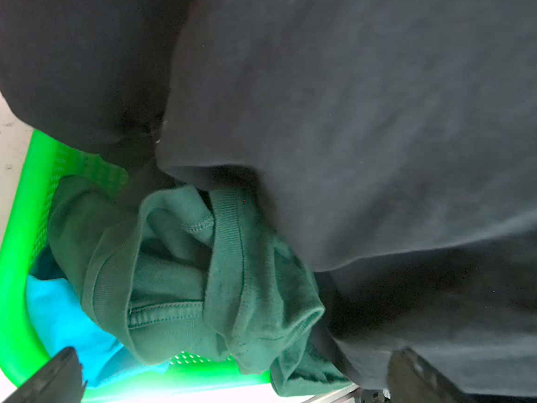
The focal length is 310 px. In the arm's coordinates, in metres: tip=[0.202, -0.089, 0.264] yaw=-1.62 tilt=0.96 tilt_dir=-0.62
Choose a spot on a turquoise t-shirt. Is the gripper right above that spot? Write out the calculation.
Turquoise t-shirt: at (68, 320)
Going straight down, the gripper lands at: (118, 330)
Gap right in the image ≈ -0.016 m
Gap up in the image ≈ 0.002 m
Image right, in the arm's axes = (cos(yaw), sin(yaw)) = (cos(-1.62), sin(-1.62)) = (-0.049, -0.999)
Image up, in the arm's axes = (-sin(yaw), cos(yaw)) = (0.999, -0.049)
Move = gap right × image right + gap up × image up = -0.016 × (-0.049, -0.999) + 0.002 × (0.999, -0.049) = (0.003, 0.016) m
Target = tip + move = (0.202, -0.089) + (0.003, 0.016) = (0.205, -0.073) m
Length of the move = √(0.003² + 0.016²) = 0.016 m
Lined up (within 0.02 m)? 0.016 < 0.02, so yes
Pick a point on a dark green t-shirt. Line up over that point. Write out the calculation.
Dark green t-shirt: at (194, 276)
Going straight down, the gripper lands at: (118, 330)
Gap right in the image ≈ 0.038 m
Gap up in the image ≈ 0.028 m
Image right, in the arm's axes = (cos(yaw), sin(yaw)) = (cos(-1.62), sin(-1.62)) = (-0.049, -0.999)
Image up, in the arm's axes = (-sin(yaw), cos(yaw)) = (0.999, -0.049)
Move = gap right × image right + gap up × image up = 0.038 × (-0.049, -0.999) + 0.028 × (0.999, -0.049) = (0.026, -0.039) m
Target = tip + move = (0.202, -0.089) + (0.026, -0.039) = (0.228, -0.128) m
Length of the move = √(0.026² + (-0.039)²) = 0.047 m
Lined up before moving (within 0.02 m)? 0.047 ≥ 0.02, so no
